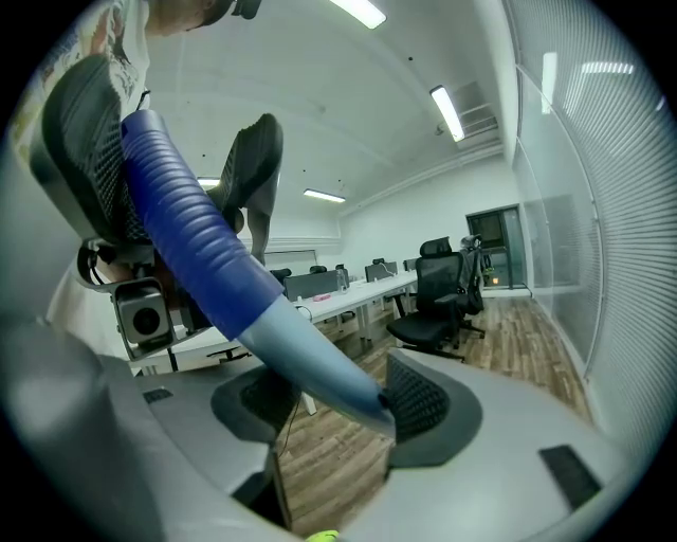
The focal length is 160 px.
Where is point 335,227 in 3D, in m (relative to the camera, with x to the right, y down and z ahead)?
(-0.227, -1.631, 5.583)

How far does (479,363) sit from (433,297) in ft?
2.639

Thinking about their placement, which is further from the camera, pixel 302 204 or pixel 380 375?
pixel 302 204

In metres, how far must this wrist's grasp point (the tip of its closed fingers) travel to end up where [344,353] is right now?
2.054

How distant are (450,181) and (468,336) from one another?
3.278m

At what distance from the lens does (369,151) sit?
118.07 inches

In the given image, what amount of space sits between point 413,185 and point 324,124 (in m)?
2.556

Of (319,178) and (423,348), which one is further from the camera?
(319,178)

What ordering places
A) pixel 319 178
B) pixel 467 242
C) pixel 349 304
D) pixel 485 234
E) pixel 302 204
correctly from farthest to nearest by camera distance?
1. pixel 302 204
2. pixel 319 178
3. pixel 485 234
4. pixel 467 242
5. pixel 349 304

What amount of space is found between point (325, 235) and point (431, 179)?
3550 millimetres

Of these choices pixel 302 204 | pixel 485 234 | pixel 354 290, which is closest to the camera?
pixel 354 290

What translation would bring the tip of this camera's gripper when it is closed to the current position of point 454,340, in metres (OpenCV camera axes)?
(1.320, 0.739, 1.465)

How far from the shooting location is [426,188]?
11.039 ft

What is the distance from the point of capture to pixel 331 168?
3.511 metres

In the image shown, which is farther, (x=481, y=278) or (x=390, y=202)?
(x=390, y=202)

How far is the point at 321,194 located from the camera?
140.39 inches

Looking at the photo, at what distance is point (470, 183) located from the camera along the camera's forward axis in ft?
8.705

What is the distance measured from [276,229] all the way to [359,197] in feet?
8.804

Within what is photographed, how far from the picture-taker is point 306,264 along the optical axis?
5.294 metres

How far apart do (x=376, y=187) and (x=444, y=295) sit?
395.7 centimetres

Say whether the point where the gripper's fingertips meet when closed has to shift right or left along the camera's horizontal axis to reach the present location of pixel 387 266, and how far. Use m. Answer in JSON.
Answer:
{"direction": "right", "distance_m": 0.785}

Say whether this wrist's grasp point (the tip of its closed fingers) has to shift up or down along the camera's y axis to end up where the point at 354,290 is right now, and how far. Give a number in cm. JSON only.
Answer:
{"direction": "down", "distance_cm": 15.2}

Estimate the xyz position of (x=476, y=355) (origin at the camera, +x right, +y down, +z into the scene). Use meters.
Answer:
(1.369, 0.841, 1.239)

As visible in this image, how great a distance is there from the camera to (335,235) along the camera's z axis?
219.88 inches

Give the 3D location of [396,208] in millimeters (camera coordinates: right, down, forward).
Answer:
(1459, -1753, 4040)

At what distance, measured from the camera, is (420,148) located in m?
2.884

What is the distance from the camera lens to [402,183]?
3585 millimetres
